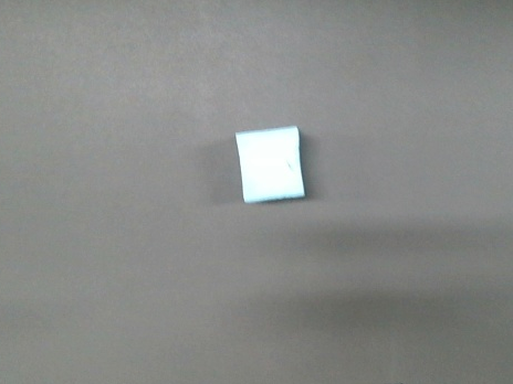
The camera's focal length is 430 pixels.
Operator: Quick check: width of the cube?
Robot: 2.2 inches
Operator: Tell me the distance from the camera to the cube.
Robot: 15.8 inches
